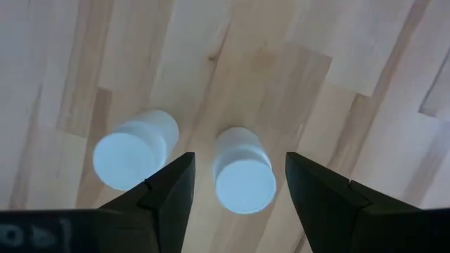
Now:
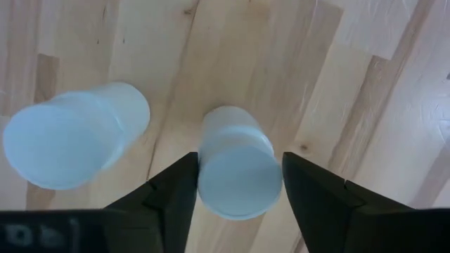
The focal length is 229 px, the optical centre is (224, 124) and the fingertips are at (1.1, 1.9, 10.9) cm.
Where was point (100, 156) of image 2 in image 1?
[153, 167]
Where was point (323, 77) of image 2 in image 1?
[317, 109]
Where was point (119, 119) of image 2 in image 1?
[163, 140]
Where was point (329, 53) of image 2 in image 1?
[321, 91]
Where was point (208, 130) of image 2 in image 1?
[221, 146]
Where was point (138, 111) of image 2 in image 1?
[172, 133]
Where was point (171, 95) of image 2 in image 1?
[196, 119]
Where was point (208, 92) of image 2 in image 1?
[225, 117]
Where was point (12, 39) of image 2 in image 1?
[80, 76]
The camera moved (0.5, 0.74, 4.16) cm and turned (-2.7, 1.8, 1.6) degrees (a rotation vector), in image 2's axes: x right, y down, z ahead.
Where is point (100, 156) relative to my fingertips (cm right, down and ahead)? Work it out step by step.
Same point in image 1: (153, 167)
Lens distortion: small
Corrected for the turn = (153, 167) rotated by (2.7, -1.8, -1.6) degrees = (147, 158)
Disparity in x = 147 - 100 = 47 px
Pixels from centre = 147 - 224 = -77 px
Depth = (focal length * move right - pixels from centre * move ahead) / disparity = (229 * 0.5 - (-77) * 4.16) / 47 = (114.5 - (-320.32)) / 47 = 434.82 / 47 = 9.3 cm
Right of the camera = (x - centre x) * depth / focal length = (100 - 224) * 9.3 / 229 = -5.0 cm
Down from the camera = (y - centre y) * depth / focal length = (156 - 124) * 9.3 / 229 = 1.3 cm
From the fingertips = (right, down, depth) - fingertips = (-5.0, 1.3, 9.3) - (1.1, 1.9, 10.9) = (-6.1, -0.6, -1.6) cm
Would the fingertips close on that exact spot? no
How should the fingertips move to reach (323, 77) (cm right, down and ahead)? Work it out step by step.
Same point in image 1: (317, 109)
Lens distortion: small
Corrected for the turn = (317, 109) rotated by (2.7, -1.8, -1.6) degrees = (309, 96)
Disparity in y = 96 - 77 = 19 px
Pixels from centre = 96 - 124 = -28 px
Depth = (focal length * move down - pixels from centre * move ahead) / disparity = (229 * 0.74 - (-28) * 4.16) / 19 = (169.46 - (-116.48)) / 19 = 285.94 / 19 = 15.0 cm
Right of the camera = (x - centre x) * depth / focal length = (323 - 224) * 15.0 / 229 = 6.5 cm
Down from the camera = (y - centre y) * depth / focal length = (77 - 124) * 15.0 / 229 = -3.1 cm
From the fingertips = (right, down, depth) - fingertips = (6.5, -3.1, 15.0) - (1.1, 1.9, 10.9) = (5.4, -5.0, 4.1) cm
Would the fingertips close on that exact spot? no
